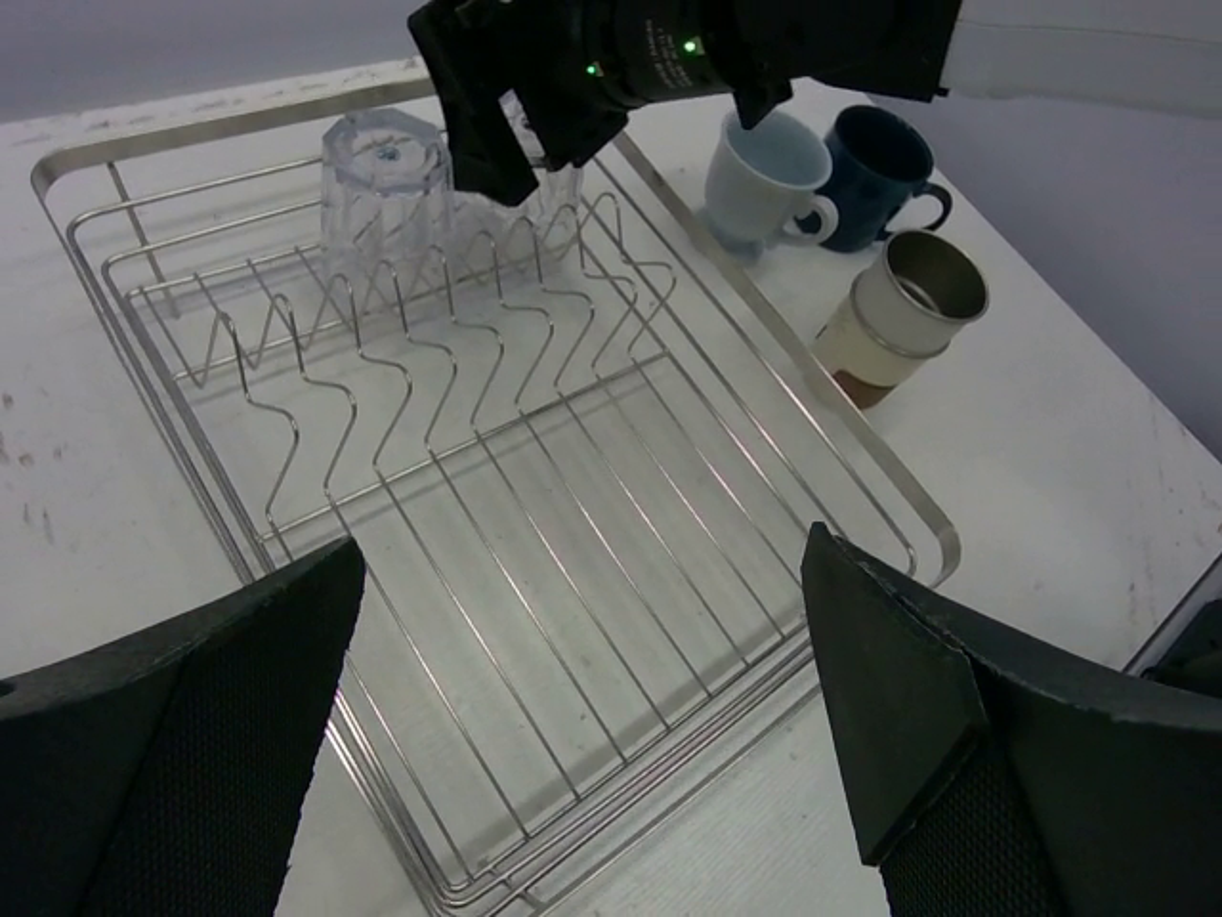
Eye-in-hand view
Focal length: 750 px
Operator: What would you say the width of the pale blue cup seen at column 764, row 182 is? Round it.
Robot: 3 in
Operator: Depth-wise, which is further back, the beige-and-brown cup seen at column 907, row 316 or the dark blue mug?
Robot: the dark blue mug
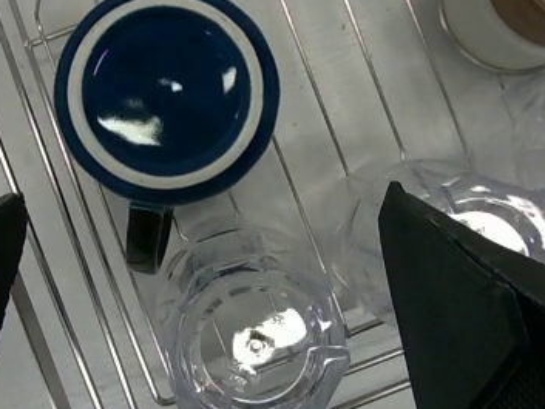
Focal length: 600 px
Operator: What would you say the width of the dark blue ceramic mug is? Round it.
Robot: 3 in
